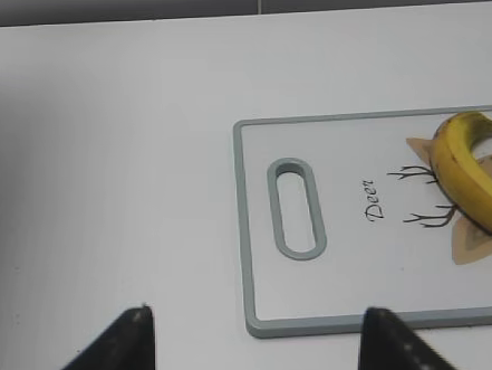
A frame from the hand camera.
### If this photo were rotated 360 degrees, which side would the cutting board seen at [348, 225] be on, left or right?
Right.

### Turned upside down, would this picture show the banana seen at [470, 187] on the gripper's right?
No.

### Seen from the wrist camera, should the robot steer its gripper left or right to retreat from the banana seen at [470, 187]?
Left.

